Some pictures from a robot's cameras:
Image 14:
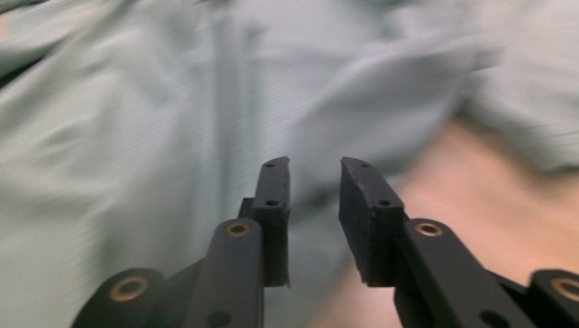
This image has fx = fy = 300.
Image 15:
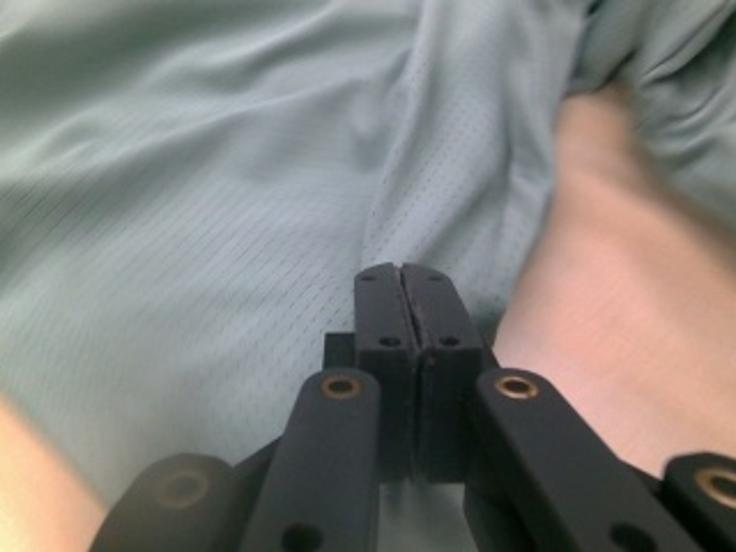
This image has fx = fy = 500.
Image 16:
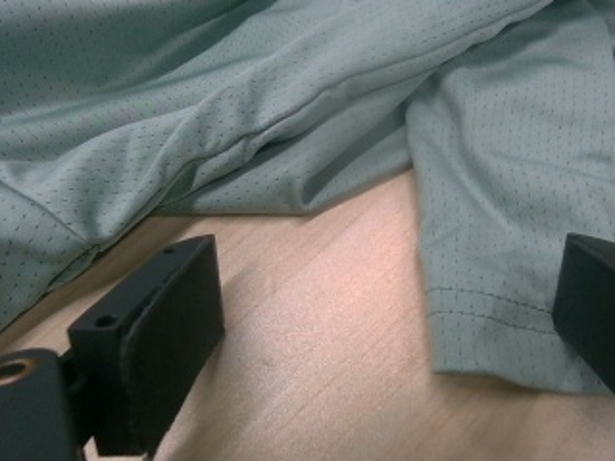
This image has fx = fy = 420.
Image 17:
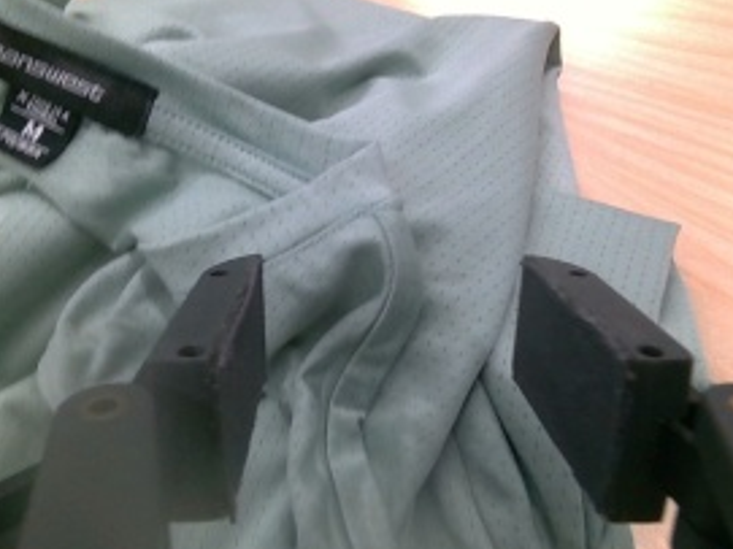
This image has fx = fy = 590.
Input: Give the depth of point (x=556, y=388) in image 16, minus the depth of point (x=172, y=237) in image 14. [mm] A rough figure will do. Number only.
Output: -26
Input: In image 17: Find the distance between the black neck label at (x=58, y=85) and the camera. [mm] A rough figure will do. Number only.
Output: 172
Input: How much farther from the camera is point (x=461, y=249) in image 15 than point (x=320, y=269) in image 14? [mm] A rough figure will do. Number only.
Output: 37
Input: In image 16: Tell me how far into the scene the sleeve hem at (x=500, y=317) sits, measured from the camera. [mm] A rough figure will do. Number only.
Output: 85
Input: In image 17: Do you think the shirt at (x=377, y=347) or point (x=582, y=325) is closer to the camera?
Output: point (x=582, y=325)
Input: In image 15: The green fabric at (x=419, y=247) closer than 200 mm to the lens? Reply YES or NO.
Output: YES
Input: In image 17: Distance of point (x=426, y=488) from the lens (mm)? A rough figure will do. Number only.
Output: 108
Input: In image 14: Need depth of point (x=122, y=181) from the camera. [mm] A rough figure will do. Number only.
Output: 134
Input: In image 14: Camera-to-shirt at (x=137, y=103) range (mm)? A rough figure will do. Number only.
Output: 162
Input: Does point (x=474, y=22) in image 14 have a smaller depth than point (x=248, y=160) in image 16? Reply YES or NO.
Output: NO
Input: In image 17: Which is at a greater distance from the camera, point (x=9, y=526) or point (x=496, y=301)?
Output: point (x=496, y=301)
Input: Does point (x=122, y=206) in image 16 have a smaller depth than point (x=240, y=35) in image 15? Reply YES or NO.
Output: YES
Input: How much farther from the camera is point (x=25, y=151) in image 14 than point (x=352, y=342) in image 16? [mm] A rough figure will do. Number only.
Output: 43
